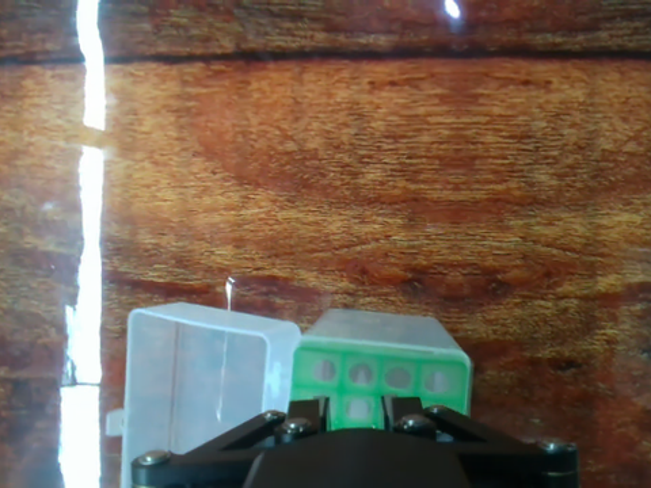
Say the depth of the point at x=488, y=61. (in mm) Close to 408 mm.
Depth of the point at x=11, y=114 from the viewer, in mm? Roughly 444 mm from the viewpoint.
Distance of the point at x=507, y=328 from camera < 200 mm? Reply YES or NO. NO
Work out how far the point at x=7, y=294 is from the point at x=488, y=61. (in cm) About 37.1 cm.
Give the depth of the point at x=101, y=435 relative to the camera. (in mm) I'd say 446 mm.
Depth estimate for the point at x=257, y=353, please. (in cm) About 42.6 cm from the camera.
